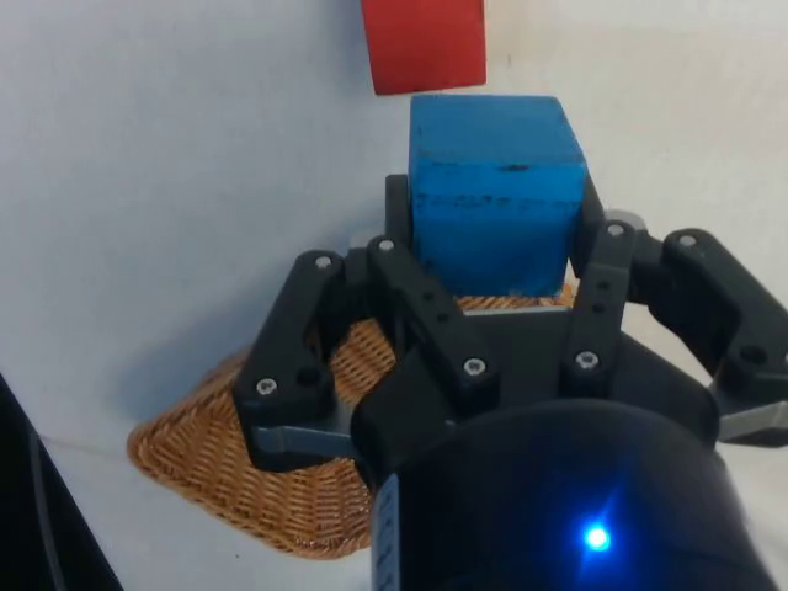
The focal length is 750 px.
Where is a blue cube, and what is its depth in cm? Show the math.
Location: (496, 175)
Opposite edges: (411, 194), (581, 197)
Apparent size = sqrt((581 - 411)**2 + (197 - 194)**2) = 170 px
Real size ~ 4.3 cm
Depth = focal length * real size / apparent size = 750 * 4.3 / 170 = 19.0 cm
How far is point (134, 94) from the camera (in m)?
0.377
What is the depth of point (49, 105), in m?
0.380
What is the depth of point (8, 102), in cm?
38.0
